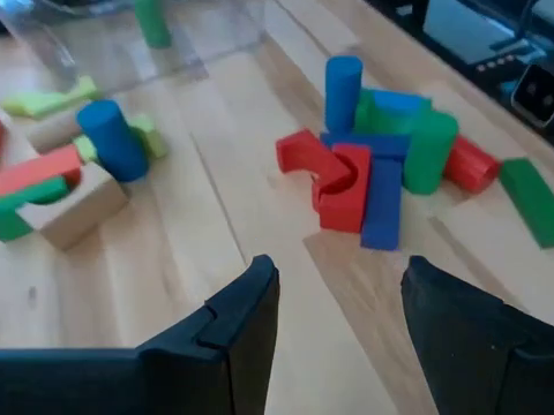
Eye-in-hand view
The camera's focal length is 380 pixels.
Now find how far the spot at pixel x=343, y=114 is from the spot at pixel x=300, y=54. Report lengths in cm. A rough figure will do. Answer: 14
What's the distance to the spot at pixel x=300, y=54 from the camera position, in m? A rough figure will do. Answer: 0.42
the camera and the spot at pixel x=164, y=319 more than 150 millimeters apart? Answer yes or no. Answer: yes
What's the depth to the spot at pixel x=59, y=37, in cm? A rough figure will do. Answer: 35
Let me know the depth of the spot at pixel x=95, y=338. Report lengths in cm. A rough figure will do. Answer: 24
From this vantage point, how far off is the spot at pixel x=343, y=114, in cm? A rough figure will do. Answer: 32
